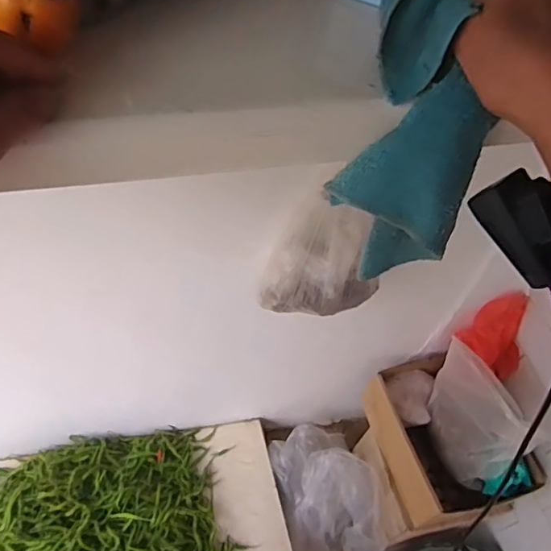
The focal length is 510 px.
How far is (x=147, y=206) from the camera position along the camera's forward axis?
1.11 metres

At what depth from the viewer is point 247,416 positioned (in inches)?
53.81

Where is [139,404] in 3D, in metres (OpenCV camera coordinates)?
(-0.359, 0.342, 1.277)

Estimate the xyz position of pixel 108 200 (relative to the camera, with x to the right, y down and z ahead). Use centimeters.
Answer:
(-35.6, -15.2, 107.5)

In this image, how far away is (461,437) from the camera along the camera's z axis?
3.834 ft

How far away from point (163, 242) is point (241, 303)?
23.2cm

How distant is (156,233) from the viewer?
1.14m

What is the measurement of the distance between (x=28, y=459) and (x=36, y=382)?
223 millimetres

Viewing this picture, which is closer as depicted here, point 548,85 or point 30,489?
point 548,85

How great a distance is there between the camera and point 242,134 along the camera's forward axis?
35.4 centimetres

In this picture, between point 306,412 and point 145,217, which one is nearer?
point 145,217

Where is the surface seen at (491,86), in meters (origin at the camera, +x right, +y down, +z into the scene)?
(0.125, -0.107, 0.332)

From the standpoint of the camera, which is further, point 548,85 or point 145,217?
point 145,217

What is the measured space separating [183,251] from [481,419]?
2.471 ft

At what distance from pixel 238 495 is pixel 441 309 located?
0.67 meters

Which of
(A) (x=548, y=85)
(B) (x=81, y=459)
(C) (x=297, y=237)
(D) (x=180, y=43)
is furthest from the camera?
(B) (x=81, y=459)

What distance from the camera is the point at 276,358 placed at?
1289mm

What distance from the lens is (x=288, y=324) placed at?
1257mm

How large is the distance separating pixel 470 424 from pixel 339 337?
1.171 feet

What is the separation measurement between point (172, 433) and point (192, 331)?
0.31 meters

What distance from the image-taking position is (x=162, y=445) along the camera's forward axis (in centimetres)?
127.3

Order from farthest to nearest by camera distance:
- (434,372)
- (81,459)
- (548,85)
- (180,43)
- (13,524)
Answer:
(434,372), (81,459), (13,524), (180,43), (548,85)

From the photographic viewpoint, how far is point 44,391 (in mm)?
1198
